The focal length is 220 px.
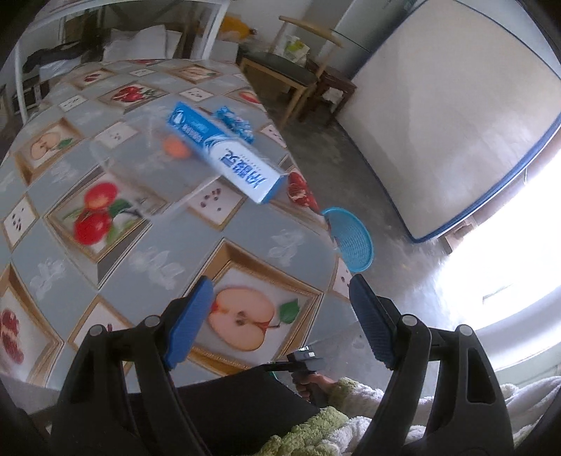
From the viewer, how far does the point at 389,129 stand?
1.362m

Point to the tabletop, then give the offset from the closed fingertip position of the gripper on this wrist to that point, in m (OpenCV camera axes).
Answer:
(140, 252), offset (-0.145, -0.005, 0.056)

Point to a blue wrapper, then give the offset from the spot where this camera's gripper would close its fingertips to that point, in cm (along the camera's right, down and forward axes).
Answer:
(235, 122), offset (-7.2, -19.0, 17.2)

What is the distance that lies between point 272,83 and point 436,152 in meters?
1.272

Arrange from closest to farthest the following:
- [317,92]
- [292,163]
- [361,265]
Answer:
1. [292,163]
2. [361,265]
3. [317,92]

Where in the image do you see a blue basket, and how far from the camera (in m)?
(351, 238), 0.819 m

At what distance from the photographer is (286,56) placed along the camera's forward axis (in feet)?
5.018

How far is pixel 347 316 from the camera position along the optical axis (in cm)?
23.9

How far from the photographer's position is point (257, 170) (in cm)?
25.2

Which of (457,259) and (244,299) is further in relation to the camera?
(457,259)

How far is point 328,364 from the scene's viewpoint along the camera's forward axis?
0.659 meters

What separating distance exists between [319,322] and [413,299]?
1131mm

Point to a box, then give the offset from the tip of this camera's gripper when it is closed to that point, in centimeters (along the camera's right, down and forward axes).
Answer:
(224,150), offset (-7.3, -12.7, 12.6)

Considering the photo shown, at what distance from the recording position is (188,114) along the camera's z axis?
0.259 meters

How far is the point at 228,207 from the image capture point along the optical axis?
262 mm

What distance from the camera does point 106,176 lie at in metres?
0.205

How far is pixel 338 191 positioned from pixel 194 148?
105.0 centimetres

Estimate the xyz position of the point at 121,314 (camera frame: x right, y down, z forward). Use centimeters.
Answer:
(-14.9, 8.5, 14.6)

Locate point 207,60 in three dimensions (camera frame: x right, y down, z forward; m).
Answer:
(-0.239, -0.527, 0.520)

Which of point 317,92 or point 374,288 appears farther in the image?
point 317,92

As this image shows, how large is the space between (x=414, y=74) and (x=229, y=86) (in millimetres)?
1503
